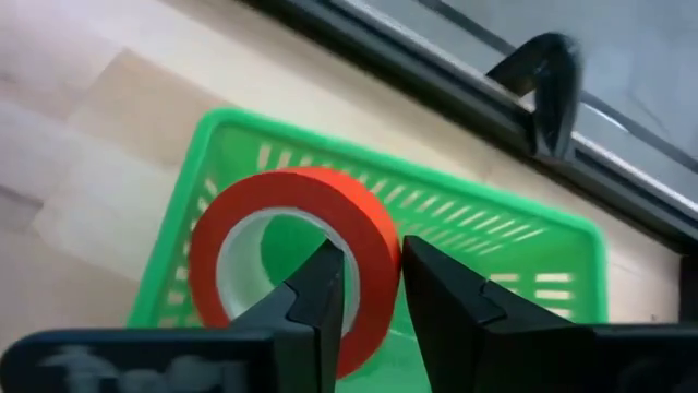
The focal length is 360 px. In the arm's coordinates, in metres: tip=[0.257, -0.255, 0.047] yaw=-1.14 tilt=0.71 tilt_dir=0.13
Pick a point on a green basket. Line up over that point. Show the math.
Green basket: at (513, 246)
Going straight down, the gripper lands at: (380, 255)
Offset right in the picture ≈ 0.072 m
Offset up in the picture ≈ 0.010 m
Picture right, in the arm's axes = (cos(yaw), sin(yaw)) = (cos(-1.14), sin(-1.14)) = (0.418, -0.909)
Picture up, in the arm's axes = (-sin(yaw), cos(yaw)) = (0.909, 0.418)
Move = offset right × picture right + offset up × picture up = 0.072 × (0.418, -0.909) + 0.010 × (0.909, 0.418) = (0.039, -0.061) m
New position = tip + move = (0.257, -0.255) + (0.039, -0.061) = (0.296, -0.316) m
Length of the move = √(0.039² + (-0.061)²) = 0.072 m
Lined up before moving (within 0.02 m)? 0.072 ≥ 0.02, so no
